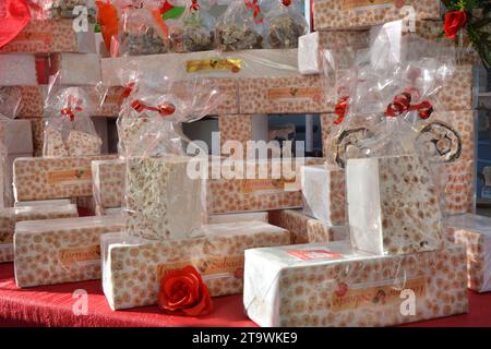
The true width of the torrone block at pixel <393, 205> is 0.13 m.
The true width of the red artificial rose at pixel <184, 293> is 0.08 m.
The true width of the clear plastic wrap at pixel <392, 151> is 0.17 m.
